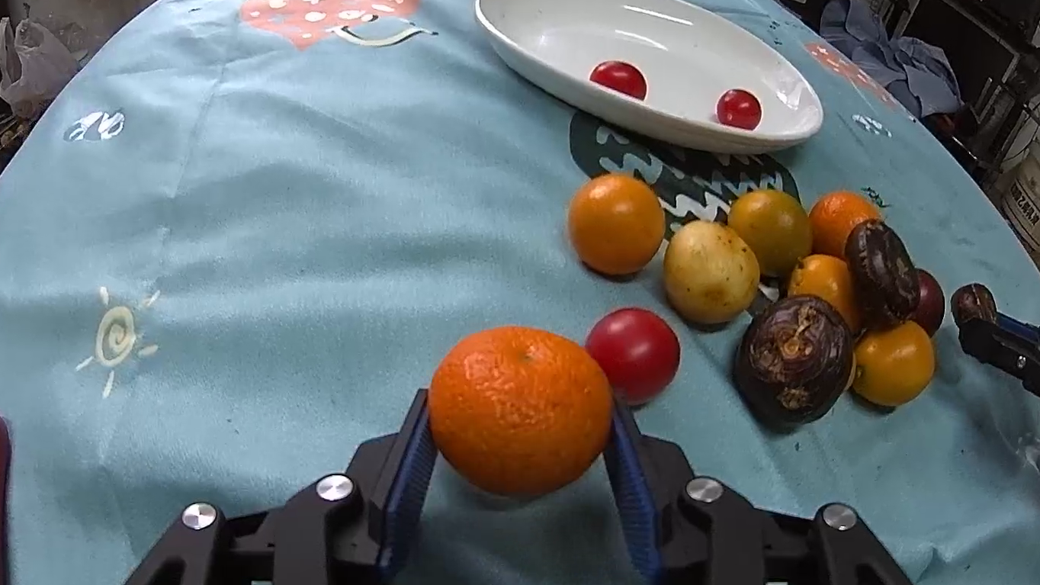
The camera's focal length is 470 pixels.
Prompt: Tell me which of the big orange mandarin at x=520, y=411 and the light blue cloth at x=290, y=216 sits nearer to the lens.
Response: The big orange mandarin.

Prompt: Tell me which of the white oval dish at x=572, y=26 and the loose red tomato at x=633, y=354 sits nearer to the lens.
Response: The loose red tomato.

Prompt: The big orange mandarin at x=520, y=411: how wide? Roughly is fine.
Response: Around 4 cm.

